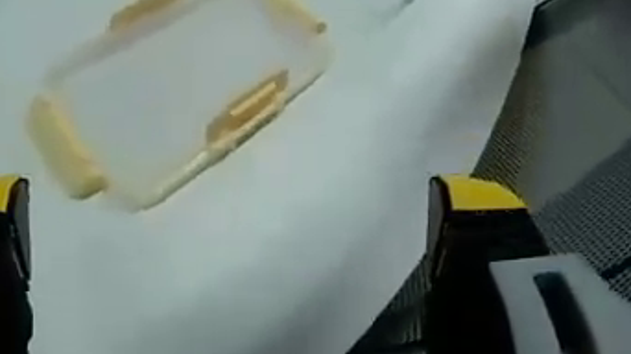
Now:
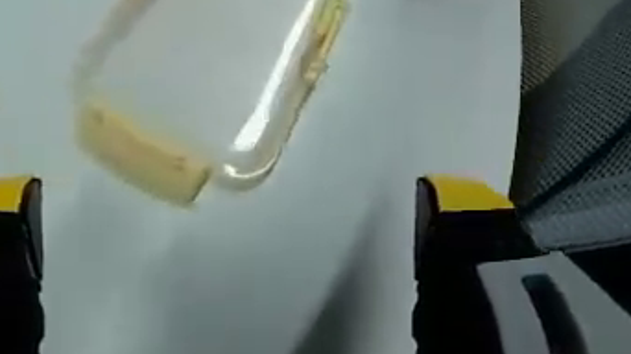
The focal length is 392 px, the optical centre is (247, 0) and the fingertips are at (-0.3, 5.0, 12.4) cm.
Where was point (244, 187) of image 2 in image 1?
[128, 207]
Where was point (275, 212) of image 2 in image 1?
[147, 239]
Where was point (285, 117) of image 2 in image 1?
[180, 169]
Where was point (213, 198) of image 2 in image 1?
[100, 204]
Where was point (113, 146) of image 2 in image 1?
[44, 130]
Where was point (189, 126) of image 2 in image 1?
[109, 145]
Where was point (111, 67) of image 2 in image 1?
[76, 81]
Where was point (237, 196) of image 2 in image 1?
[120, 212]
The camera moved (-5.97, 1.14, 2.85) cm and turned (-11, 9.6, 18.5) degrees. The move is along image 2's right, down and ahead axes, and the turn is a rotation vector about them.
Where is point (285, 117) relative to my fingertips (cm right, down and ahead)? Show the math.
In image 1: (180, 169)
Lens distortion: noticeable, but triangulation still works here
Corrected for the turn = (180, 169) rotated by (11, -9.6, -18.5) degrees = (162, 112)
Disparity in x = 162 - 285 = -123 px
Pixels from centre = 162 - 247 = -85 px
Depth = (focal length × move right - pixels from centre × move ahead) / disparity = (392 × (-5.97) - (-85) × 2.85) / (-123) = (-2340.24 - (-242.25)) / (-123) = -2097.99 / (-123) = 17.1 cm
Right of the camera ≈ 1.7 cm
Down from the camera ≈ 5.3 cm
Offset = (right, down, depth) - fingertips = (1.7, 5.3, 17.1) - (-0.3, 5.0, 12.4) = (2.0, 0.3, 4.7) cm
Is that point where the fingertips would close? no
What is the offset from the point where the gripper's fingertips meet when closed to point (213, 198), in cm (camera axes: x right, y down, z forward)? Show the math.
In image 1: (100, 204)
Lens distortion: too large to triangulate
Depth by eye ≈ 15.1 cm
Right of the camera ≈ -1.4 cm
Down from the camera ≈ 8.4 cm
Offset = (right, down, depth) - fingertips = (-1.4, 8.4, 15.1) - (-0.3, 5.0, 12.4) = (-1.1, 3.4, 2.7) cm
Is that point where the fingertips would close? no
